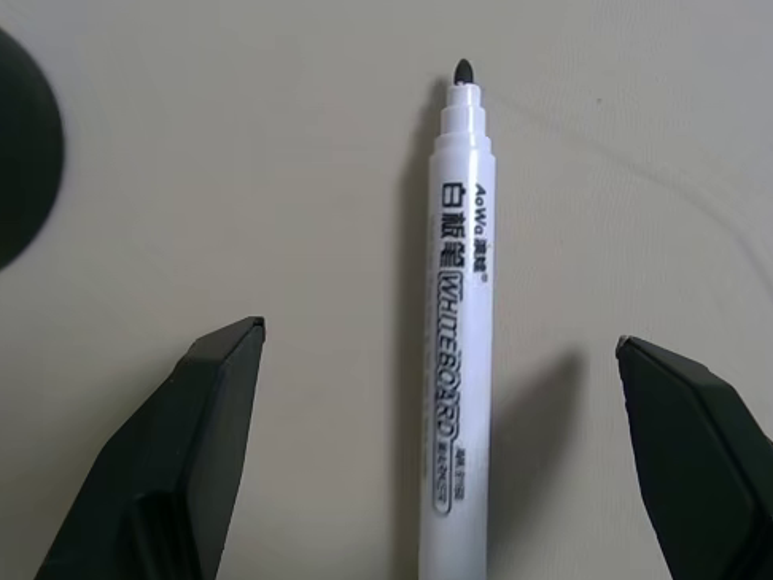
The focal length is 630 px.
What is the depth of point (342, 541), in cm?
14.5
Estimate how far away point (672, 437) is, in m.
0.100
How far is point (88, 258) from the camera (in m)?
0.145
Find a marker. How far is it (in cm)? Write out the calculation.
Position in the image: (454, 377)
Opposite edges: (427, 331), (492, 333)
Span in the image = sqrt((492 - 427)**2 + (333 - 331)**2) = 65 px
Physical span ~ 1.3 cm
Depth = focal length * physical span / span in the image = 630 * 1.3 / 65 = 12.6 cm
